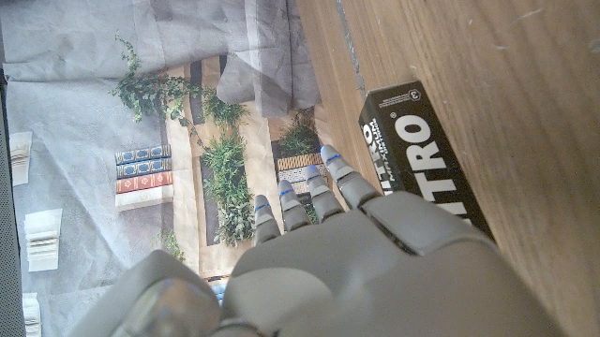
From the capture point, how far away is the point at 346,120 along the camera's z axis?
0.371 metres

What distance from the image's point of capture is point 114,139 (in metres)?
0.525

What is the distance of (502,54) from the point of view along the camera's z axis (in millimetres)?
103

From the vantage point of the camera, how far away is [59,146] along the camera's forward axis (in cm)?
53.2

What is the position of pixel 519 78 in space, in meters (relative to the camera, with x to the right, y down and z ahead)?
(0.105, -0.041, 0.099)

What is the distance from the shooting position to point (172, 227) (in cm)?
48.8

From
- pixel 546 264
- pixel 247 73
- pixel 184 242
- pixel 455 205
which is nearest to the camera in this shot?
pixel 546 264

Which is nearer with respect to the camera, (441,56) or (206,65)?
(441,56)

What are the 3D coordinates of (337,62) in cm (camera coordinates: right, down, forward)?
(7.0, -17.1, 35.0)

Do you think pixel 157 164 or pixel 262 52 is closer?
pixel 157 164

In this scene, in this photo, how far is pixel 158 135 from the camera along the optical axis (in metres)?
0.519

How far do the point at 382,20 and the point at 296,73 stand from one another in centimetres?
38.7

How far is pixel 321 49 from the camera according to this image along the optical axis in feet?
1.406

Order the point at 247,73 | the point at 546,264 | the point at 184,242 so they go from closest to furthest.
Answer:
the point at 546,264
the point at 184,242
the point at 247,73

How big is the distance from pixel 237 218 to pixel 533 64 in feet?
1.622

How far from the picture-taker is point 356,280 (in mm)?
54

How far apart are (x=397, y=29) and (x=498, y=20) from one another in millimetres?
87

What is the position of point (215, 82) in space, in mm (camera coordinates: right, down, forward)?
(-207, -215, 541)

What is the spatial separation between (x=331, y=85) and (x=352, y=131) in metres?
0.116

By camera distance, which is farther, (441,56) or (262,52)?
(262,52)

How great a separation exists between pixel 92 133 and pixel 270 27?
0.522 metres

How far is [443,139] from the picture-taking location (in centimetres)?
15.0

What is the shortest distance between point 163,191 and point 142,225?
82mm
